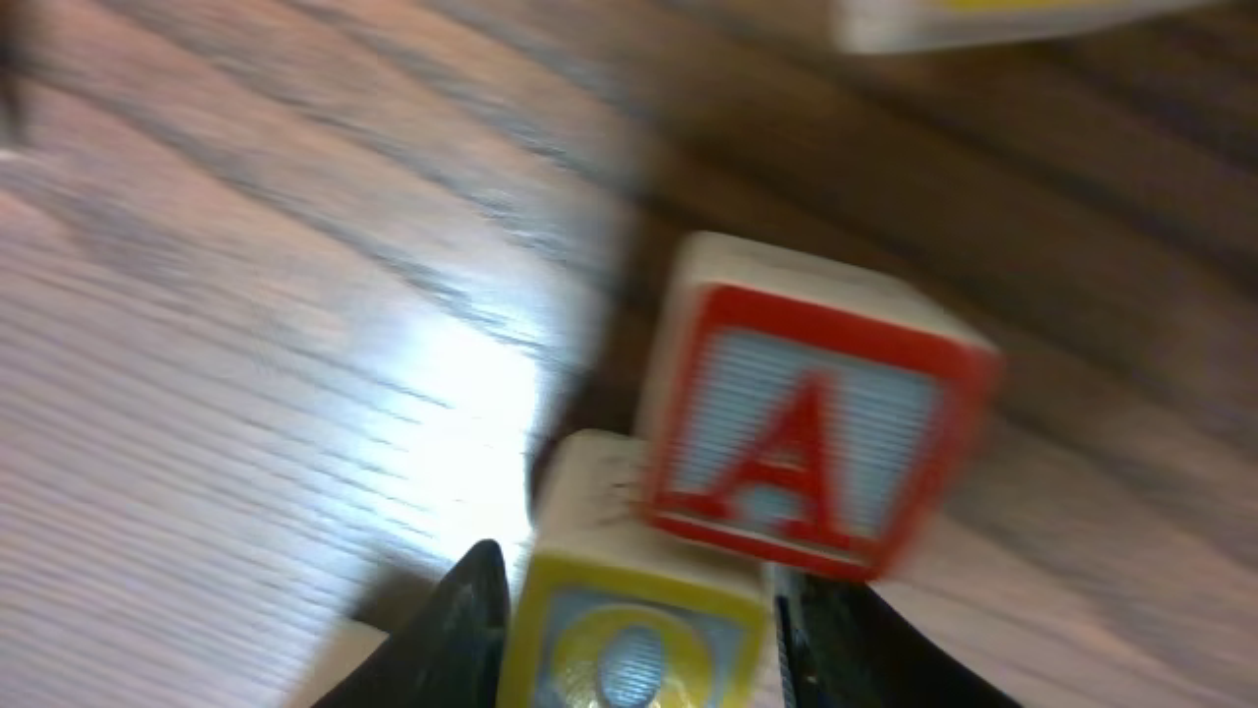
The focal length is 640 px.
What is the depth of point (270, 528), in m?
0.113
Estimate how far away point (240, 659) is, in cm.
12.5
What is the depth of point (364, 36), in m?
0.085
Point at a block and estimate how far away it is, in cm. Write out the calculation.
Position in the image: (643, 616)
Edges: (529, 564), (769, 620)
Span in the image = sqrt((769 - 529)^2 + (620 - 564)^2) = 246 px
Physical span ≈ 2.8 cm
Depth = focal length * physical span / span in the image = 640 * 2.8 / 246 = 7.3 cm
